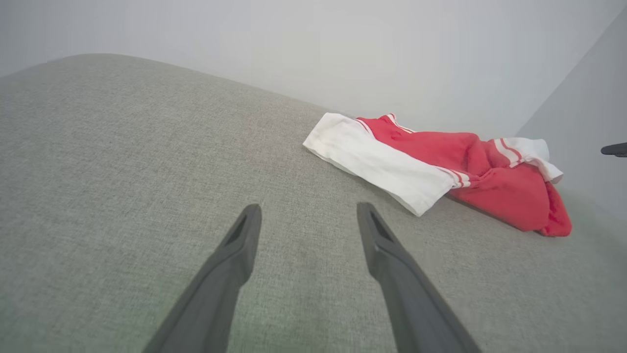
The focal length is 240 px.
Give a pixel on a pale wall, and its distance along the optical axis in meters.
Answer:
[293, 49], 0.518 meters

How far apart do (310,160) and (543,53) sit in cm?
60.6

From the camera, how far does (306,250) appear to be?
170mm

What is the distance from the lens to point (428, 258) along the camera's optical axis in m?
0.191

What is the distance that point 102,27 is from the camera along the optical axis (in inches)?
19.50

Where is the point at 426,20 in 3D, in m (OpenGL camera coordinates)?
(0.225, 0.291, -0.472)

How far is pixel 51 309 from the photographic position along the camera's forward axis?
4.42 inches

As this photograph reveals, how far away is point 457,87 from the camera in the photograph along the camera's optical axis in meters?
0.554

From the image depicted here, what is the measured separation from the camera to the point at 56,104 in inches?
8.86

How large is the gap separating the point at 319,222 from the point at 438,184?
113mm

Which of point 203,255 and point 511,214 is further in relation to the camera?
point 511,214

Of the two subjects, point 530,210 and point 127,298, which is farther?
point 530,210

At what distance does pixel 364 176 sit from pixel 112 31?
2.062 feet

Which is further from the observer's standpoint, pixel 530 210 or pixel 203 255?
pixel 530 210

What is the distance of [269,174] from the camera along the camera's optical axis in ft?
0.708

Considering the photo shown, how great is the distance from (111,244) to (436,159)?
322 millimetres

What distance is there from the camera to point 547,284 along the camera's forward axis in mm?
208

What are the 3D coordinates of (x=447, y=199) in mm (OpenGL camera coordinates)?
(144, -34, -257)
